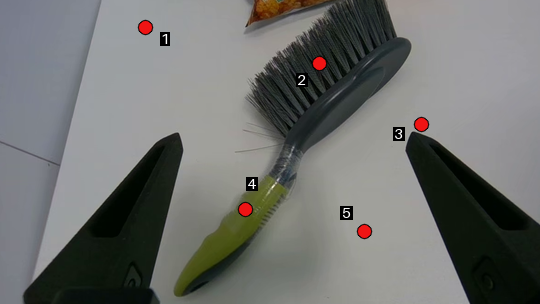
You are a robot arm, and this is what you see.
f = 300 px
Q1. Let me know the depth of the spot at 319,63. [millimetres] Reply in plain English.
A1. Estimated at 236 millimetres.

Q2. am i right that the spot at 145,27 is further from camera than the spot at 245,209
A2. Yes.

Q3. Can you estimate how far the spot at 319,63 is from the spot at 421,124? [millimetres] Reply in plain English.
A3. Just about 98 millimetres.

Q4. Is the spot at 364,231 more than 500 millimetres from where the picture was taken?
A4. No.

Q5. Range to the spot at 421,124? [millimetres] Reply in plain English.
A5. Roughly 241 millimetres.

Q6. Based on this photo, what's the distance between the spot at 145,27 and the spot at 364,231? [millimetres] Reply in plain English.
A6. Somewhere around 370 millimetres.

